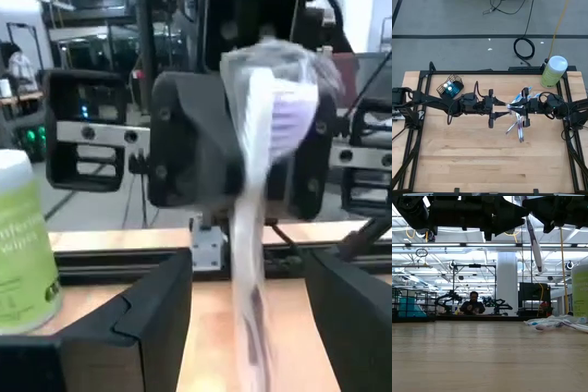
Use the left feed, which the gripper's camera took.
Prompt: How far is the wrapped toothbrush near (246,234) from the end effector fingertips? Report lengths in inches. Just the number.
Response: 0.4

